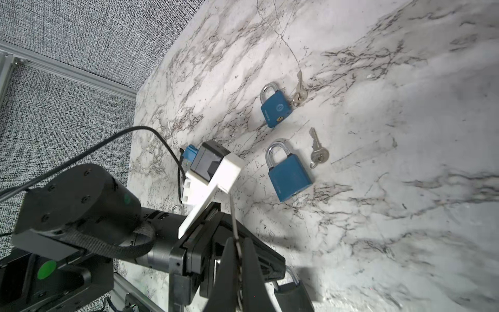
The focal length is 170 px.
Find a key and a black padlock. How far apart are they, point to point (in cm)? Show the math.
Key: at (319, 156), depth ≈ 19.9 cm
Black padlock: at (291, 295), depth ≈ 17.1 cm
Difference in the image plane ≈ 13.2 cm
Depth difference = 19.9 - 17.1 = 2.8 cm
Straight-line distance = sqrt(difference in the image plane^2 + depth difference^2) = sqrt(13.2^2 + 2.8^2) = 13.5 cm
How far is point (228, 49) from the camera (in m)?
0.361
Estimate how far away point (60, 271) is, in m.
0.174
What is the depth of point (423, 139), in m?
0.146
